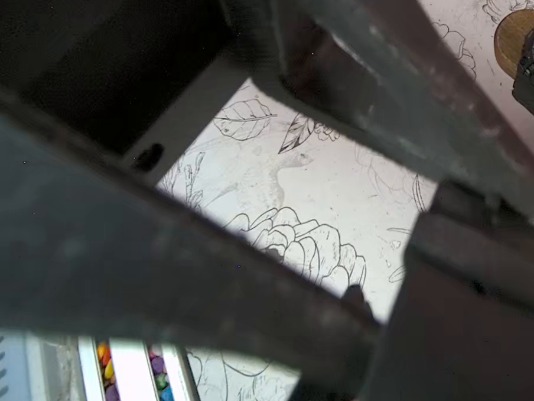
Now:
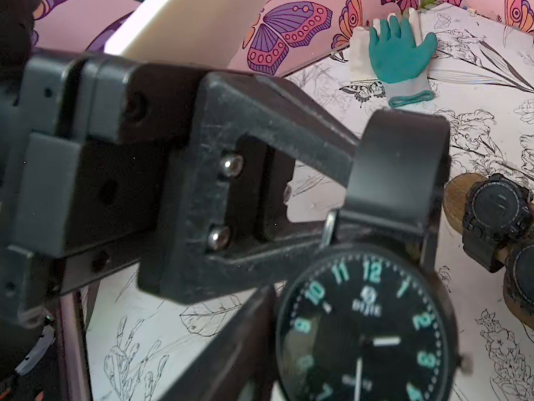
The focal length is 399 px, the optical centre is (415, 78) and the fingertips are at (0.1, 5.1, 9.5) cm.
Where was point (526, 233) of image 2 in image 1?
out of view
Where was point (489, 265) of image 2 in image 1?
out of view
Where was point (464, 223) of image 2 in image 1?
[519, 68]
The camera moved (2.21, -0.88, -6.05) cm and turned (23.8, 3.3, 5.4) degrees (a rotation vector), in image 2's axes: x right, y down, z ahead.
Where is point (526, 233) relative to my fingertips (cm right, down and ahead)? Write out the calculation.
In image 1: out of view, so can't triangulate
Estimated depth ≈ 31.1 cm
Right of the camera ≈ 8.7 cm
Down from the camera ≈ 11.3 cm
From the fingertips = (right, down, depth) - fingertips = (8.7, 11.3, 31.1) - (0.1, 5.1, 9.5) = (8.6, 6.2, 21.6) cm
Is that point where the fingertips would close? no
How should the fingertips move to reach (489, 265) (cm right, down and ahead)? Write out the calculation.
In image 1: out of view, so can't triangulate
Estimated depth ≈ 31.6 cm
Right of the camera ≈ 5.9 cm
Down from the camera ≈ 13.8 cm
From the fingertips = (right, down, depth) - fingertips = (5.9, 13.8, 31.6) - (0.1, 5.1, 9.5) = (5.8, 8.7, 22.1) cm
Is that point where the fingertips would close? no
